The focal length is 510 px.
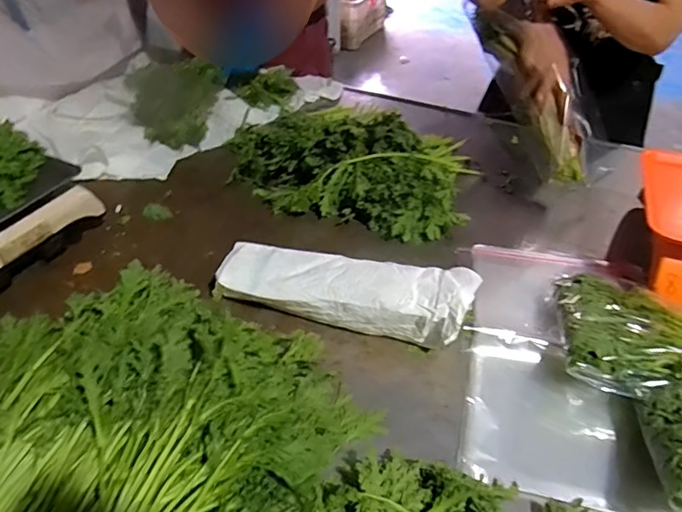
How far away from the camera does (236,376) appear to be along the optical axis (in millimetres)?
468

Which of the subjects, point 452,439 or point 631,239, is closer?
point 452,439

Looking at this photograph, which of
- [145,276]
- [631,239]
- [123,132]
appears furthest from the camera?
[123,132]

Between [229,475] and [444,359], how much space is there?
30.3cm

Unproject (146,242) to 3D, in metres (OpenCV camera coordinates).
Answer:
(-0.308, -0.021, 0.805)

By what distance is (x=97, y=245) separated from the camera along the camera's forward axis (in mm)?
802

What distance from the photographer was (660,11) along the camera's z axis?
2.724ft

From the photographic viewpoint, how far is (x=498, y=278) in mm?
752

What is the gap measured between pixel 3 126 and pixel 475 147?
0.83 meters

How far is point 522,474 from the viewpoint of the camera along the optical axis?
0.53 m

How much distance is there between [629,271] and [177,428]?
2.137 ft

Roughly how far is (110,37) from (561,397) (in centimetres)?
122.0

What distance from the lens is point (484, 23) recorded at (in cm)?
82.2

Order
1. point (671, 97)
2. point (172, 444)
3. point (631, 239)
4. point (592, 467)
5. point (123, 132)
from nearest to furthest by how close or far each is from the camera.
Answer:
point (172, 444) → point (592, 467) → point (631, 239) → point (123, 132) → point (671, 97)

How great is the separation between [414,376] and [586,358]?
196mm

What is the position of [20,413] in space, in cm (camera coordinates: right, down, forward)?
(-31.1, 15.2, 49.2)

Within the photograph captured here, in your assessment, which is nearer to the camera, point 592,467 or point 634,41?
point 592,467

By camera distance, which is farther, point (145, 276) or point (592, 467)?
point (145, 276)

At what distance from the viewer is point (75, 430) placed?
47.6cm

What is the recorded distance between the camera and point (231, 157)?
0.97m

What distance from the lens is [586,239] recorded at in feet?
2.67

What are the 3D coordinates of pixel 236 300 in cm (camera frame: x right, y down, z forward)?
(-14.3, 6.1, 69.2)

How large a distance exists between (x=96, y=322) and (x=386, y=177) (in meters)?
0.46
